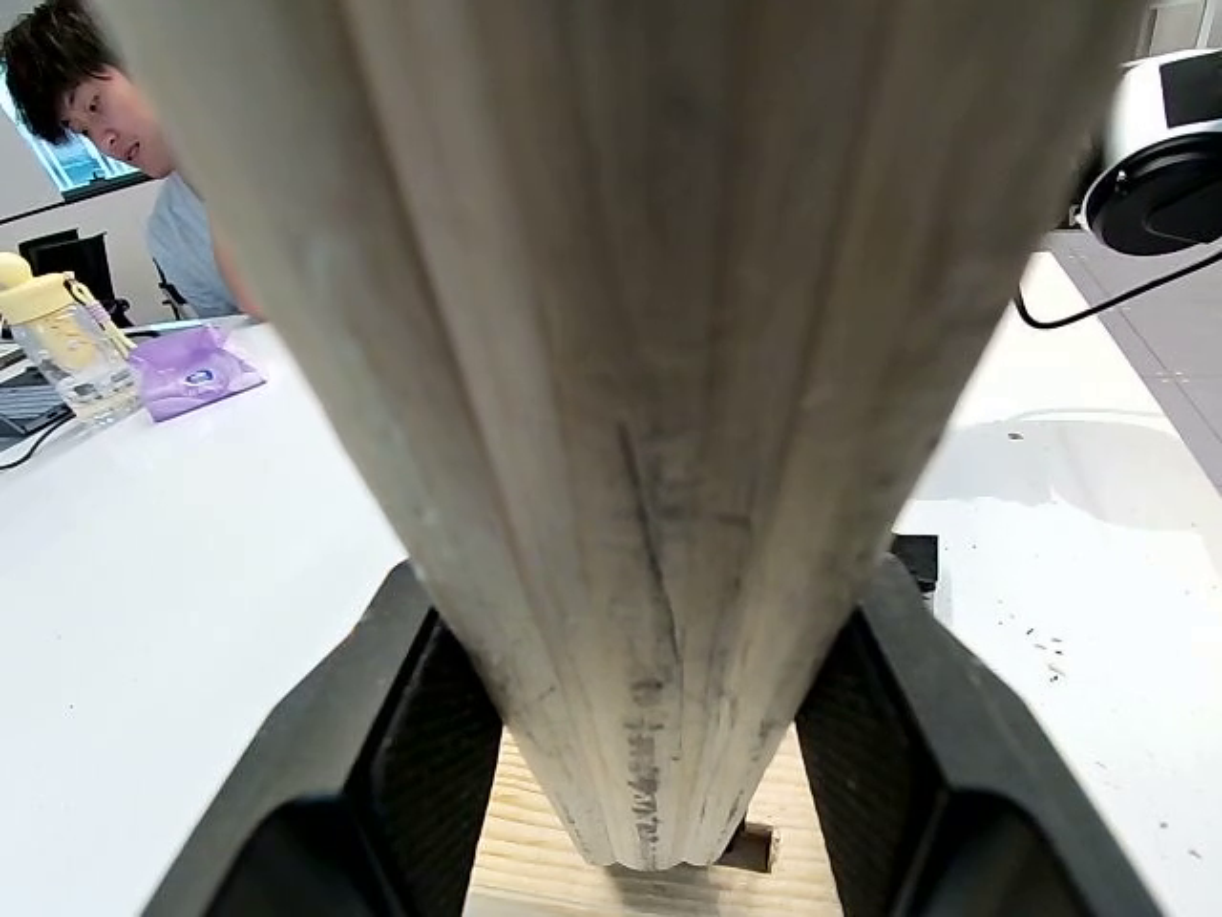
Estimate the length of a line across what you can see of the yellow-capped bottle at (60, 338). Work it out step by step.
True size ≈ 8.6 cm
Opposite edges: (33, 360), (100, 306)
Apparent size = √((100 − 33)² + (360 − 306)²) = 86 px
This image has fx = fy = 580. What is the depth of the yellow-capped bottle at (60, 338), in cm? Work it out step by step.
Distance = focal length × true size / apparent size = 580 × 8.6 / 86 = 58.0 cm
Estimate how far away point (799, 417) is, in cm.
4.4
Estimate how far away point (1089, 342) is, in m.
0.400
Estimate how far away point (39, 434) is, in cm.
66.6
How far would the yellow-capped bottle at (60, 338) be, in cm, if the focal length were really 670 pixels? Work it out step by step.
Distance = focal length × true size / apparent size = 670 × 8.6 / 86 = 67.0 cm
